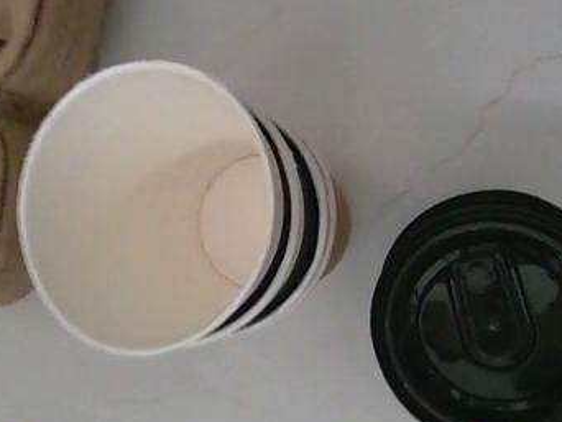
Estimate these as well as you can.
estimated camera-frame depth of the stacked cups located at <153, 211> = 26.0 cm
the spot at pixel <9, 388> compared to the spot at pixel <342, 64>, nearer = The spot at pixel <342, 64>
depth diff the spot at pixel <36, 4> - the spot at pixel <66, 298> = 8.6 cm
